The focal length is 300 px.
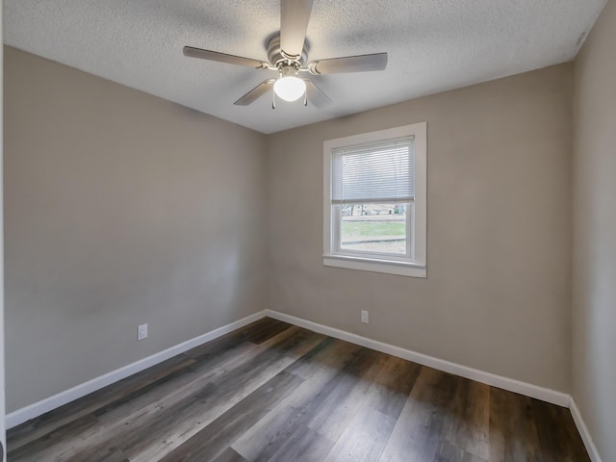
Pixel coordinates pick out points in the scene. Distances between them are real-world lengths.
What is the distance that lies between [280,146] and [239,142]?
1.65 feet

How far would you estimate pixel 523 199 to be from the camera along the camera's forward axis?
2.18 meters

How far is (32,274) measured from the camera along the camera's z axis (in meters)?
1.97

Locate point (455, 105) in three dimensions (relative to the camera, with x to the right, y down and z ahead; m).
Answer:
(1.21, -1.02, 2.43)

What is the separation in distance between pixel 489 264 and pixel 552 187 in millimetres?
681

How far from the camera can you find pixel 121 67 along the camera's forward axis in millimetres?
2135

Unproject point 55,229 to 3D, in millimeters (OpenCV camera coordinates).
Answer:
(-1747, -10, 2057)

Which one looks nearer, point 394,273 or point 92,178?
point 92,178

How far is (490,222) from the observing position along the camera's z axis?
229 centimetres

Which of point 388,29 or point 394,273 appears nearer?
point 388,29

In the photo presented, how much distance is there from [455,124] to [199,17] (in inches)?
78.6

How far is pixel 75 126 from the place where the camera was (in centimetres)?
214

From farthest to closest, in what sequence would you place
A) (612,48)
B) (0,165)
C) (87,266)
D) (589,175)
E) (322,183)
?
(322,183), (87,266), (589,175), (612,48), (0,165)

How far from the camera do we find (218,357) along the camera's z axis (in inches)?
108

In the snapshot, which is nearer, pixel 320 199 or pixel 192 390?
pixel 192 390

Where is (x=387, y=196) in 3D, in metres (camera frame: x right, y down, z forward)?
(0.75, -0.32, 2.82)

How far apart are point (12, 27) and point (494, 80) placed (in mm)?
3173

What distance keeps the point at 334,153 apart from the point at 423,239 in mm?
1278

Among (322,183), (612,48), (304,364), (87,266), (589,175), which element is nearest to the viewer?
(612,48)

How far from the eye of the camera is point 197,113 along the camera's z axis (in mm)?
2904

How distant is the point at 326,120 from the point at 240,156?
104cm

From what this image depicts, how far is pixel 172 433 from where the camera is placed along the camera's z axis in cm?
186

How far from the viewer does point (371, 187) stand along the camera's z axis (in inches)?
115
